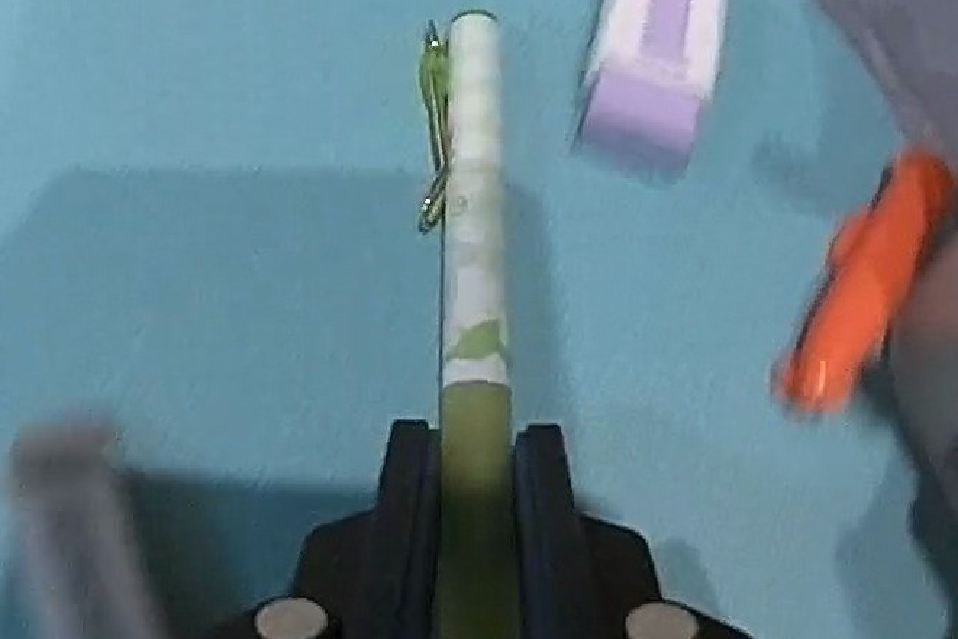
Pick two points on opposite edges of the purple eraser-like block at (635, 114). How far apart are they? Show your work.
Physical size ≈ 2.1 cm
Edges: (586, 101), (697, 131)
Size in pixels = √((697 − 586)² + (131 − 101)²) = 115 px
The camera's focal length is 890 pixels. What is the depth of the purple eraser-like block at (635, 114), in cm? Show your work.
Depth = focal length × physical size ÷ size in pixels = 890 × 2.1 ÷ 115 = 16.3 cm
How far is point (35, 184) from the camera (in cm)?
14.0
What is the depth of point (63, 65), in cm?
15.3
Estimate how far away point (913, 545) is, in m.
0.133
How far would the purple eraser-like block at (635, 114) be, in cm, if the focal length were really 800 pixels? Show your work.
Depth = focal length × physical size ÷ size in pixels = 800 × 2.1 ÷ 115 = 14.6 cm
